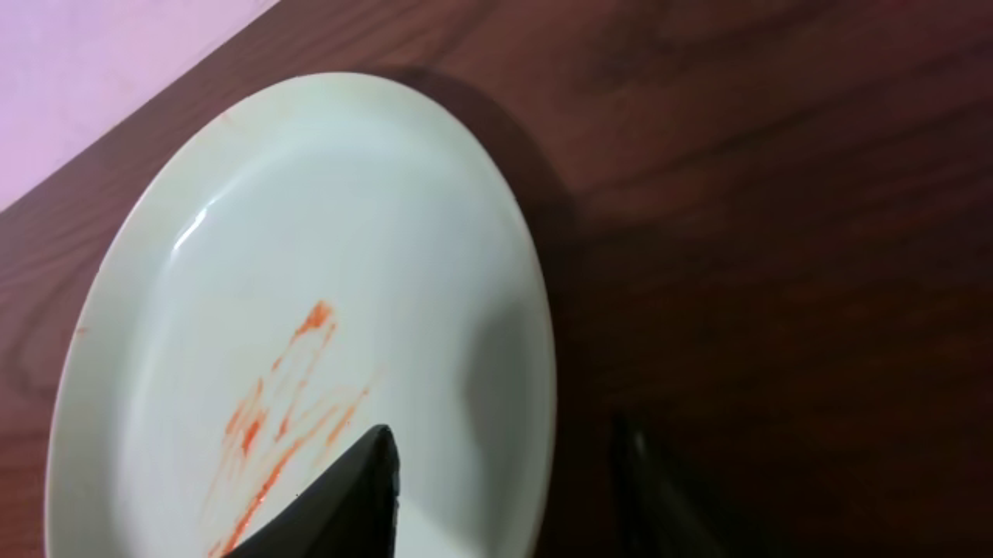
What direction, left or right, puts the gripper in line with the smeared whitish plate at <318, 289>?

Left.

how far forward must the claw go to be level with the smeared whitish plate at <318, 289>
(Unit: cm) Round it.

7 centimetres.

